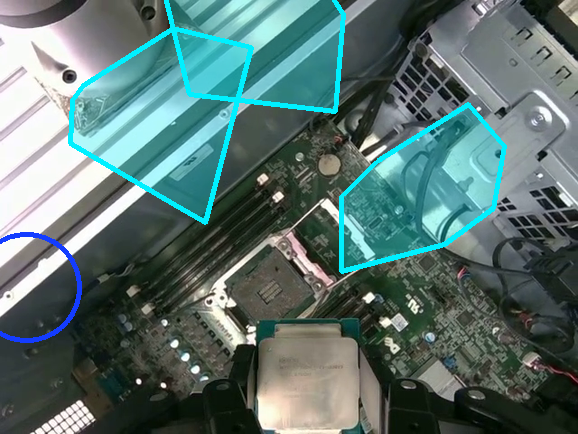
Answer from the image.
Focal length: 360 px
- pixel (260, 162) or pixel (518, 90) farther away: pixel (260, 162)
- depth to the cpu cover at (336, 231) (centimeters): 32.1
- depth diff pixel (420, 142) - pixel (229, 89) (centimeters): 16.0
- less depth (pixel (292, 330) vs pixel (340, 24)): pixel (292, 330)
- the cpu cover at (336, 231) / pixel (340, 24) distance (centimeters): 17.9
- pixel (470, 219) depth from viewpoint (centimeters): 33.3
